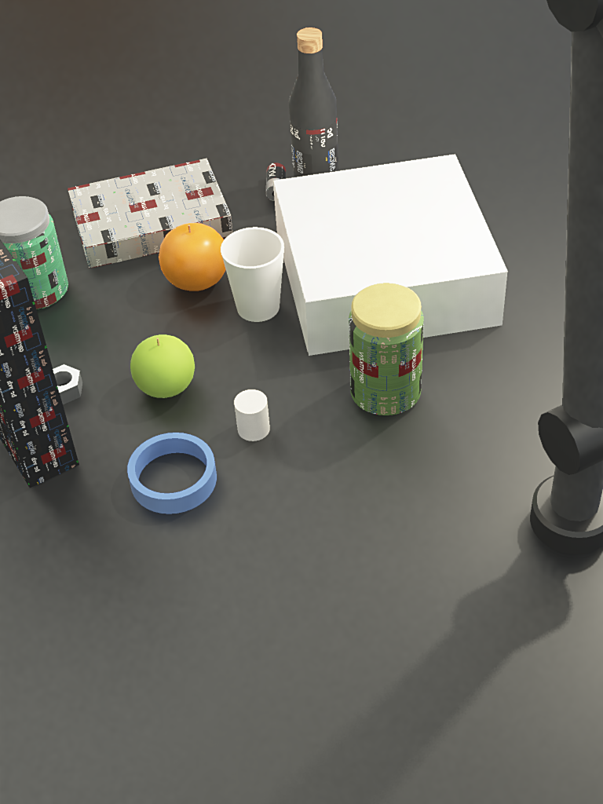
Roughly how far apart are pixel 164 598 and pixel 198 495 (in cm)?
12.1

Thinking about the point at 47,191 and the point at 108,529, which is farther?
the point at 47,191

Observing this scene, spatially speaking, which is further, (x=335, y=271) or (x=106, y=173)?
(x=106, y=173)

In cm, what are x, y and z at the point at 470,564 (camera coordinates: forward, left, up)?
(121.8, -16.8, -16.1)

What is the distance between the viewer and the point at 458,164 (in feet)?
5.007

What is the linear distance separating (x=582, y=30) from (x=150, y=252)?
0.804 m

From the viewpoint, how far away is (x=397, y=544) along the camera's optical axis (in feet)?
4.062

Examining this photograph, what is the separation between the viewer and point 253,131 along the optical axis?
1.742m

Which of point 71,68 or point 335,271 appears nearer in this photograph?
point 335,271

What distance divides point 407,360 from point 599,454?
0.257 m

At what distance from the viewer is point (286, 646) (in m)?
1.163

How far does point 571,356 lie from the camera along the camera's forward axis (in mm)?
1069

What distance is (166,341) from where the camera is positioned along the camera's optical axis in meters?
1.362

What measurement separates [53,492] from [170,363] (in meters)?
0.188

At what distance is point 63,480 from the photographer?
1316 millimetres

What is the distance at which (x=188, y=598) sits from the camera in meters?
1.205

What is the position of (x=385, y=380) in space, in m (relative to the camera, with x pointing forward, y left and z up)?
(1.311, -0.090, 0.023)
